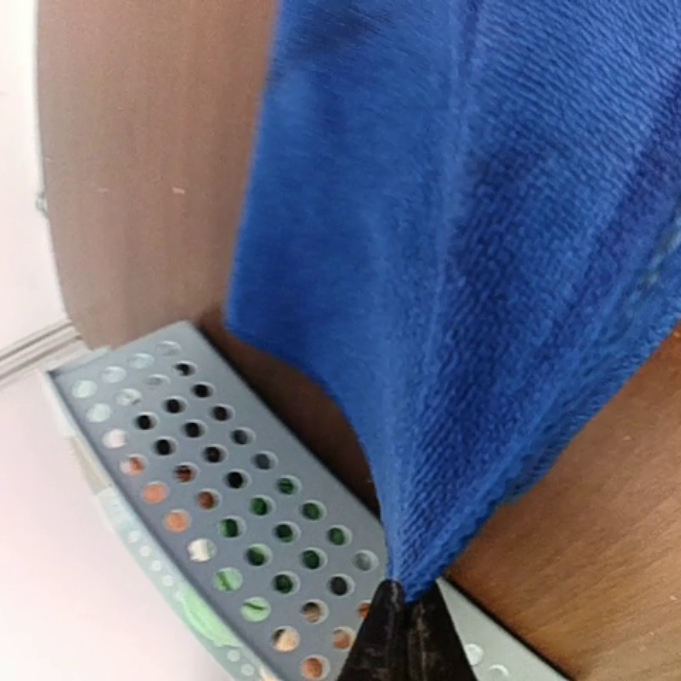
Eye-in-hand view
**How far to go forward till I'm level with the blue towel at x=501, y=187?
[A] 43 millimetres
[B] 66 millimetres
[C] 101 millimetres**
A

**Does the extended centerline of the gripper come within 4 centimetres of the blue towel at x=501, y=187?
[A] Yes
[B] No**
B

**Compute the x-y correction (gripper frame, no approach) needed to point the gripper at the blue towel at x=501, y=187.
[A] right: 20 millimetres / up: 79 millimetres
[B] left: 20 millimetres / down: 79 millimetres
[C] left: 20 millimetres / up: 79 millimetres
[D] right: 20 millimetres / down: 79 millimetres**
A

